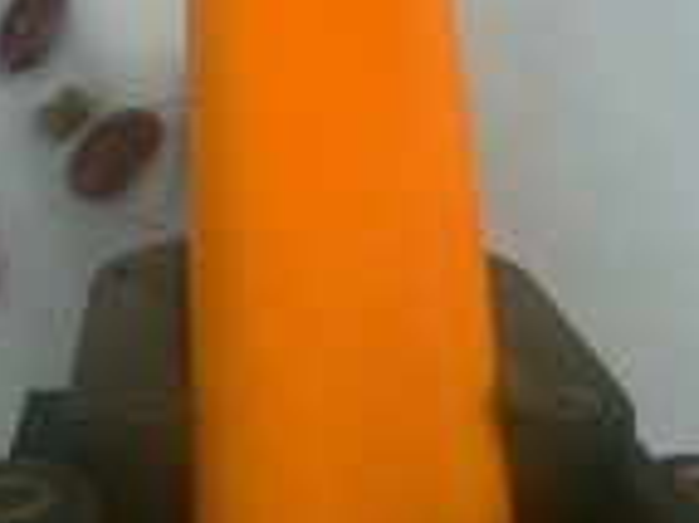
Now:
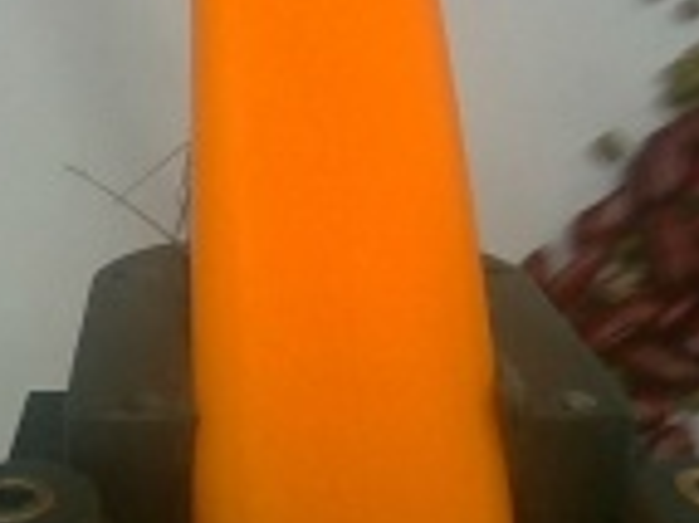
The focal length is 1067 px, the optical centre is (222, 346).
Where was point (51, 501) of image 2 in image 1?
on the gripper
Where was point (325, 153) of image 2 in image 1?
moved
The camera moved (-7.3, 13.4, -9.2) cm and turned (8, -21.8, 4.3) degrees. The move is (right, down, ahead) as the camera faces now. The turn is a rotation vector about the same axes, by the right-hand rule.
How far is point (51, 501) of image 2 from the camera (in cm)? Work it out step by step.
Same point in image 1: it moves with the camera, so can't triangulate
Estimated depth ≈ 7.3 cm
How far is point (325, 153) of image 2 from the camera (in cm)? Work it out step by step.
Same point in image 1: it moved, so can't triangulate
Estimated depth ≈ 7.1 cm
